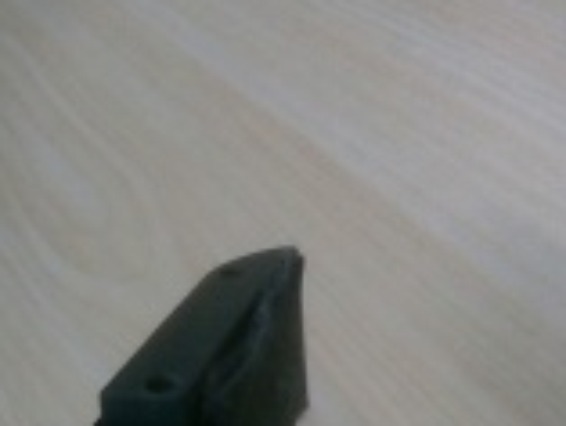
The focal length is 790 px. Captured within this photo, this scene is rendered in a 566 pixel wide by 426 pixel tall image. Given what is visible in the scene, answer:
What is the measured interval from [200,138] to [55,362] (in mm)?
64

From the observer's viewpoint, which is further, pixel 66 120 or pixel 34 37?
pixel 34 37

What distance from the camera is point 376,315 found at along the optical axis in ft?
0.51

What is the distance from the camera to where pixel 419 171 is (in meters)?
0.17

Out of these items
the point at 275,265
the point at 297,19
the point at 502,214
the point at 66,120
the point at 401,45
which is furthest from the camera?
the point at 66,120

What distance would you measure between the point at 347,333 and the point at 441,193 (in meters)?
0.03

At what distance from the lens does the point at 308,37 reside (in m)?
0.20

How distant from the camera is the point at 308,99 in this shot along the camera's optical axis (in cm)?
19.5

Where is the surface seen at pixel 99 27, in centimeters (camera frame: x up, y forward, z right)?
(5.7, 26.2, -5.4)

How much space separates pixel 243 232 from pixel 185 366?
113 millimetres

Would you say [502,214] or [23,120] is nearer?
[502,214]

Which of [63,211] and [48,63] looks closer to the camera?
[63,211]

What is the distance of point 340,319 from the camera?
16.0 centimetres

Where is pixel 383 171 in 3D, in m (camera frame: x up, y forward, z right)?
(0.009, 0.171, 0.022)

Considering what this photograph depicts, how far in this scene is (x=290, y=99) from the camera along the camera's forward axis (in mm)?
198

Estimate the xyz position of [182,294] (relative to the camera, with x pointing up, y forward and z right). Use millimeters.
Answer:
(-19, 190, -22)

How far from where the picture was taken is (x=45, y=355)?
20.7 centimetres

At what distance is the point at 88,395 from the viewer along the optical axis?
0.19m

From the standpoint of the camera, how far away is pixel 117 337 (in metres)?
0.20

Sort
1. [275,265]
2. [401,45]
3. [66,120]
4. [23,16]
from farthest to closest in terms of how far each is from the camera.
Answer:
[23,16] > [66,120] > [401,45] > [275,265]

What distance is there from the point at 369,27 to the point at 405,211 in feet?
0.18

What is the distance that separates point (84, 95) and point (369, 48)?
0.317ft

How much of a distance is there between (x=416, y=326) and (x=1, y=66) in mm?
190
